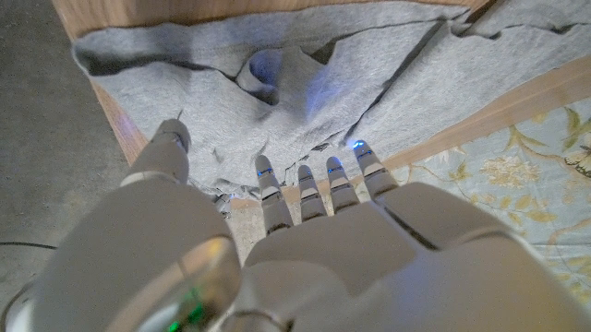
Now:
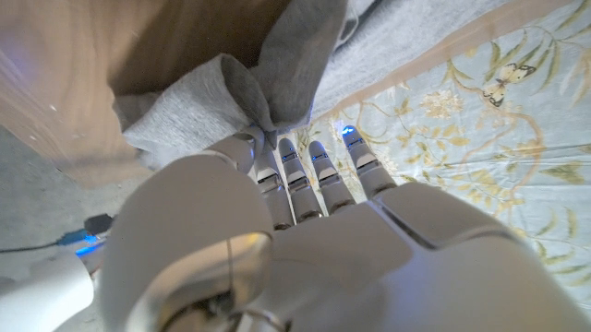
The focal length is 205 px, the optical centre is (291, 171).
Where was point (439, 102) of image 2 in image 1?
[505, 169]
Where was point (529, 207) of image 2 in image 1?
out of view
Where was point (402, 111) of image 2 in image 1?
[458, 176]
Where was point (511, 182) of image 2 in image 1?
out of view
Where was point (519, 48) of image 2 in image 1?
out of view
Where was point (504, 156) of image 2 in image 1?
out of view
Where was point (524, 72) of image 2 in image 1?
out of view
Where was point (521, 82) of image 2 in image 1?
out of view
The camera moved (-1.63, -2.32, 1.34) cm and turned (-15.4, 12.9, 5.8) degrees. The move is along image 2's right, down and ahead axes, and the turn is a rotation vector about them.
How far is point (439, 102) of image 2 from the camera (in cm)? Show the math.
Same point in image 1: (505, 169)
Lens distortion: small, but non-square pixels can throw off triangulation
Estimated depth ≈ 54.6 cm
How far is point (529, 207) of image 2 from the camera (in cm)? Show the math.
Same point in image 1: out of view, so can't triangulate
Estimated depth ≈ 47.2 cm
